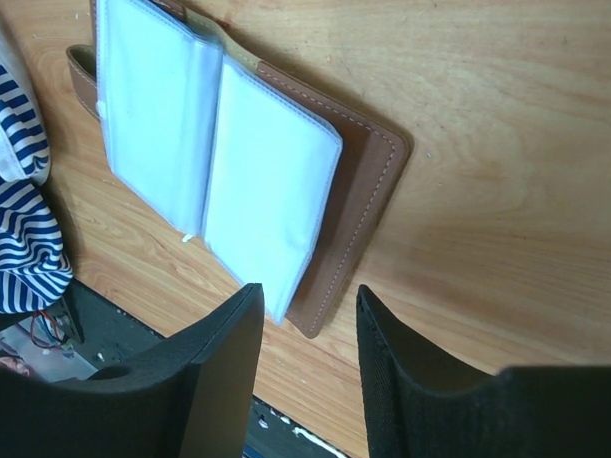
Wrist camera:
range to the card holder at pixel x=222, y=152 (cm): 17.1
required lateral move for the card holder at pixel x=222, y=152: left
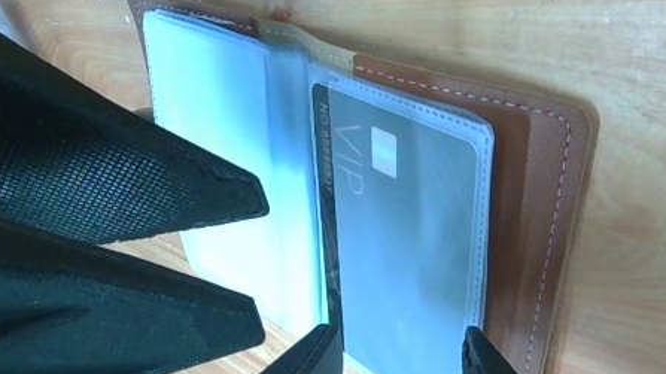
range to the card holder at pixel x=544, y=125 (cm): 12.9
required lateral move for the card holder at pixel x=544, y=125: right
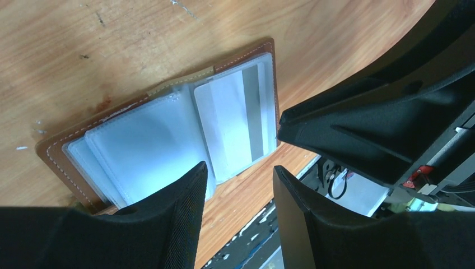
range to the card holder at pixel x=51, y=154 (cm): 12.1
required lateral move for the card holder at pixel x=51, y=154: left
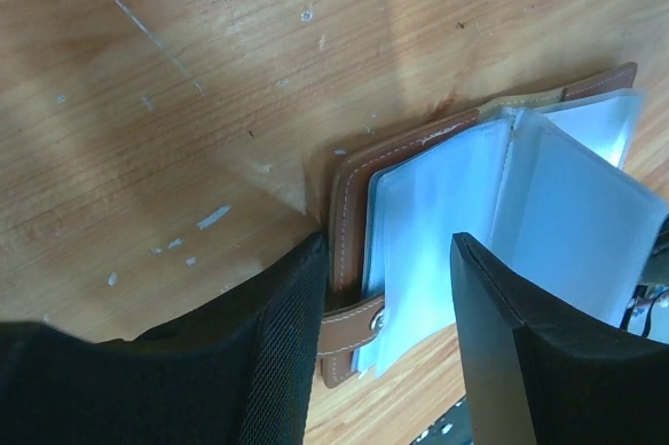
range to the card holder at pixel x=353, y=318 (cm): 16.4
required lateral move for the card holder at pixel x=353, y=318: left
